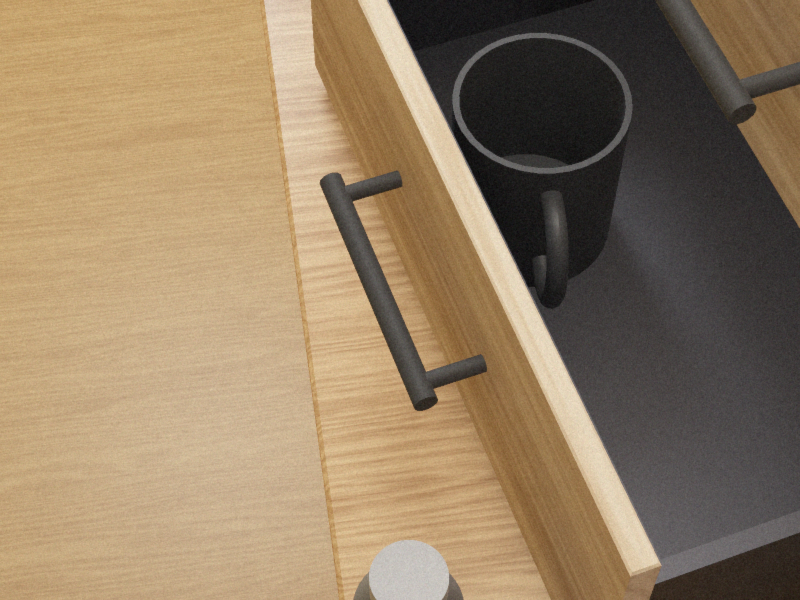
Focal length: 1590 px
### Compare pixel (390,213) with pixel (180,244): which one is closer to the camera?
Pixel (390,213).

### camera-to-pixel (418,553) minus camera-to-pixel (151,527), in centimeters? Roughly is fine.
-104 centimeters.

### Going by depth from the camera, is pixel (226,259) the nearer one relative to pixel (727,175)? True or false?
False.

